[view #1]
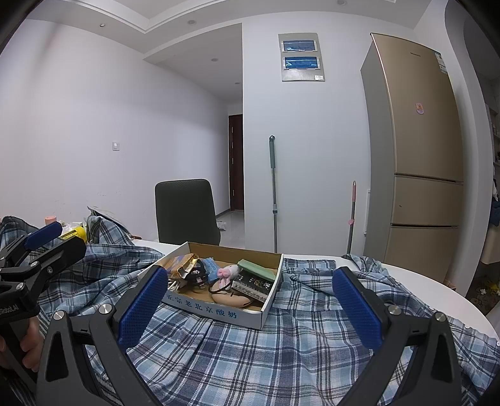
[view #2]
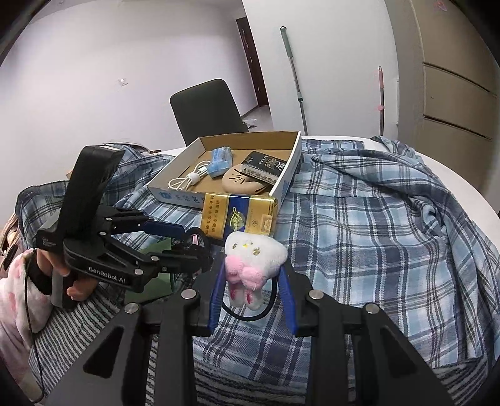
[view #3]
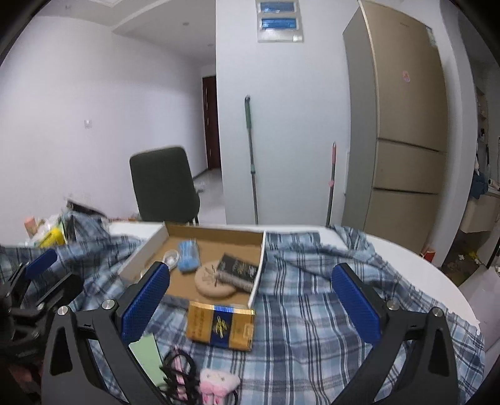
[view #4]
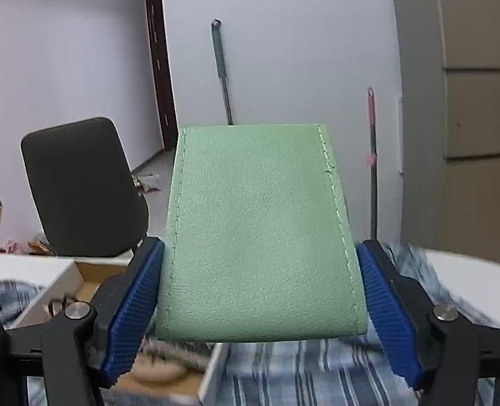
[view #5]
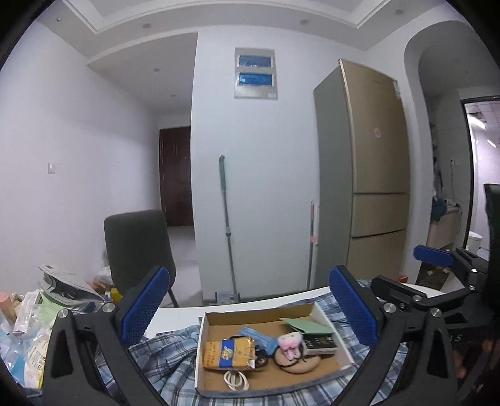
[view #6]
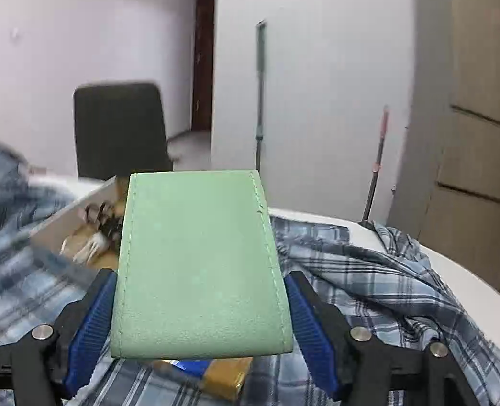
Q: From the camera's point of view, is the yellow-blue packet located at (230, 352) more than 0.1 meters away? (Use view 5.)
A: Yes.
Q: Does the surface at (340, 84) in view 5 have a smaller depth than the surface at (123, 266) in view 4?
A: No.
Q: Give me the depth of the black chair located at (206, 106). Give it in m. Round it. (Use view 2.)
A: 1.0 meters.
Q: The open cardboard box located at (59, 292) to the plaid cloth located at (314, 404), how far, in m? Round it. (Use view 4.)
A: 0.3 meters.
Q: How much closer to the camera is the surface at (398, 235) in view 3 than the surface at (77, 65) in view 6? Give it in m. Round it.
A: 1.0 meters.
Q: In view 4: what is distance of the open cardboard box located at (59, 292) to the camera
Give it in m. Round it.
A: 0.4 meters.
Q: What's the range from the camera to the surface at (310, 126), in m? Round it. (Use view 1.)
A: 1.3 meters.
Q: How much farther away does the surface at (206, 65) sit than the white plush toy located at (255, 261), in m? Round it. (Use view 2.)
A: 2.2 meters.
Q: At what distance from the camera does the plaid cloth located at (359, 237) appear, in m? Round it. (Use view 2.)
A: 0.2 meters.
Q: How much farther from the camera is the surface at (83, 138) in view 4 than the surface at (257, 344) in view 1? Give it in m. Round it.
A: 0.8 meters.
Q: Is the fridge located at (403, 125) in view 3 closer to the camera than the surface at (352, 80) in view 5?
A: Yes.
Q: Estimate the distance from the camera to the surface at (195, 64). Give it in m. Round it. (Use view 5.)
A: 1.2 meters.
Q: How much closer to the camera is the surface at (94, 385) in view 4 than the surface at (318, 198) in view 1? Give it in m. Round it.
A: 1.3 meters.
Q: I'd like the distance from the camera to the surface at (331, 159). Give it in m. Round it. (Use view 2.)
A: 0.3 meters.
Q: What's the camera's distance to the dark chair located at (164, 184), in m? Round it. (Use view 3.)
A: 1.1 meters.
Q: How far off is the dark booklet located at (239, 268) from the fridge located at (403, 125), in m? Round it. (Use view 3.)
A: 1.0 meters.
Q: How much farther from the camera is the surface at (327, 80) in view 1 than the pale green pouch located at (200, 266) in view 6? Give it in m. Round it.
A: 1.1 meters.
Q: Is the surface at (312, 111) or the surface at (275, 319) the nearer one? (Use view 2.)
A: The surface at (275, 319).
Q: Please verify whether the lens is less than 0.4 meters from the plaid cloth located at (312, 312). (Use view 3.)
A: Yes.
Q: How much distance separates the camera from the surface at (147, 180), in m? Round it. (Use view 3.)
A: 1.0 meters.
